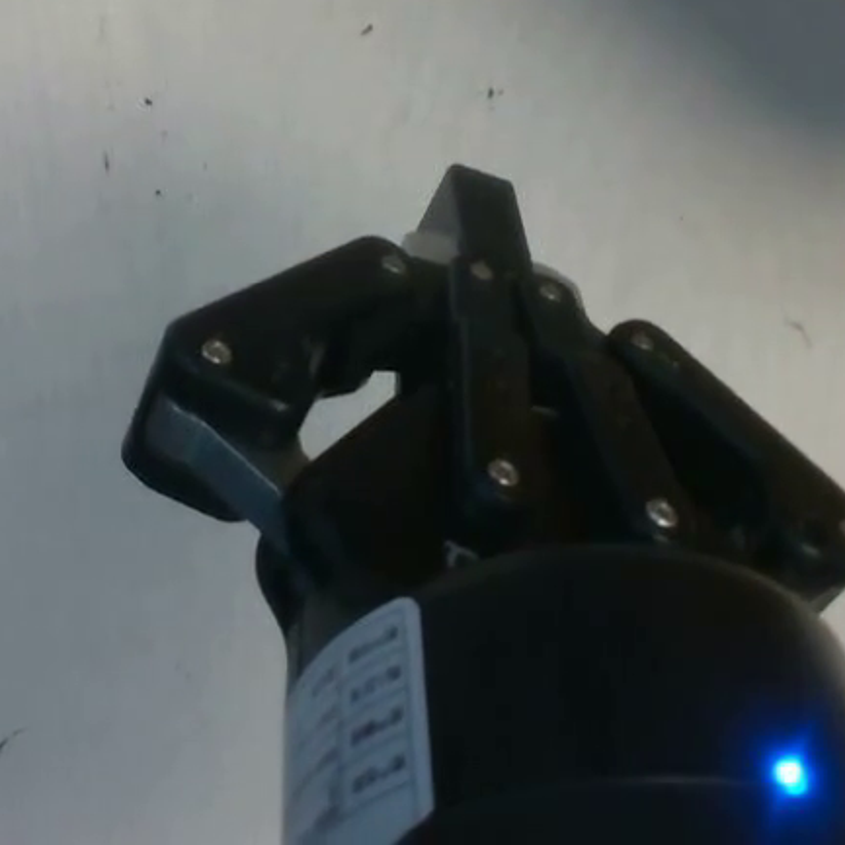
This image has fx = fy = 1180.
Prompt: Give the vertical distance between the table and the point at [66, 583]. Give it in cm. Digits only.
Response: 0.0

